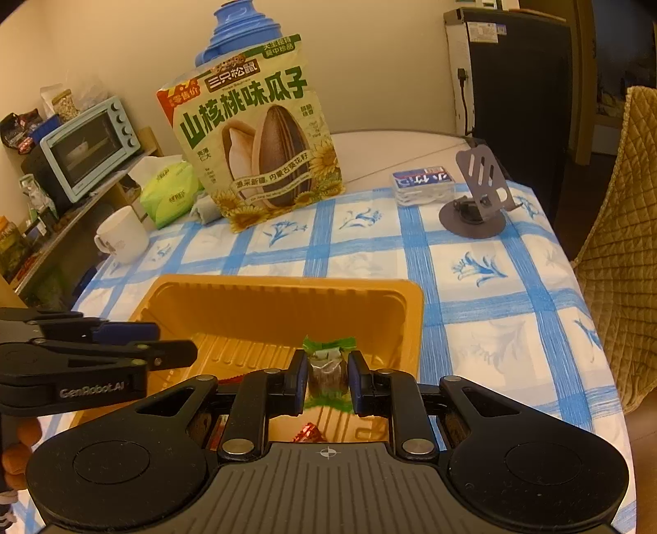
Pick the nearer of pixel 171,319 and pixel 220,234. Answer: pixel 171,319
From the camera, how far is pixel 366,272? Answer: 0.332 m
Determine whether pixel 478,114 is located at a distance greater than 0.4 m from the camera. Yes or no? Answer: yes
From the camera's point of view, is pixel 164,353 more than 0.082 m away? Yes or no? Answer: yes
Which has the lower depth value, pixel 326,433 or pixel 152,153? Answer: pixel 326,433
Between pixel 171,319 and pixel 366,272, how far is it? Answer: 0.220 m
